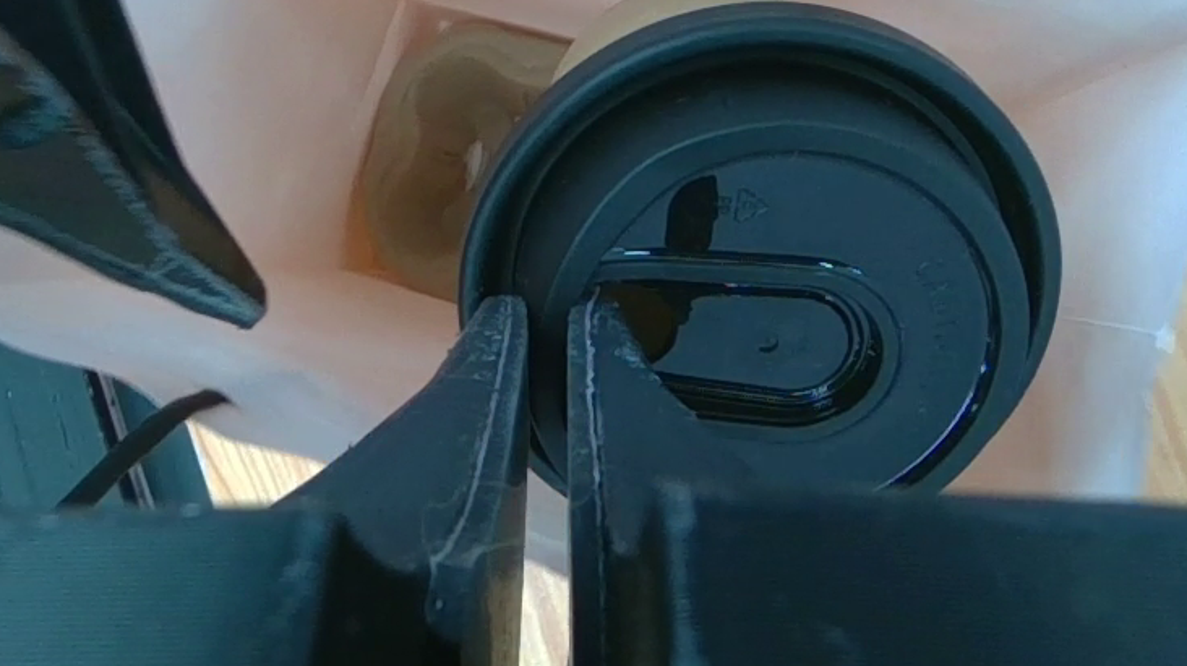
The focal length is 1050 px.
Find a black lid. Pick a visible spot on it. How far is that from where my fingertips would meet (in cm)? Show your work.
Where the fingertips would meet: at (538, 314), depth ≈ 14.9 cm
Black lid: at (769, 175), depth ≈ 13.9 cm
Forward = object depth - fingertip depth = 13.9 - 14.9 = -1.0 cm
Right of the fingertips ≈ 3.1 cm
Down from the fingertips ≈ -1.9 cm
Distance = √(forward² + right² + down²) = √((-1.0)² + 3.1² + (-1.9)²) = 3.8 cm
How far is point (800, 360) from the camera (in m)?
0.15
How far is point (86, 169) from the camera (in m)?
0.13
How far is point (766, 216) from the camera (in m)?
0.14
